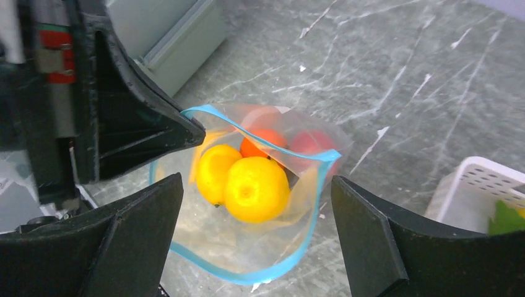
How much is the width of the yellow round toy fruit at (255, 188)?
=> 7.2 cm
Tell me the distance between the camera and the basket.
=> 33.9 cm
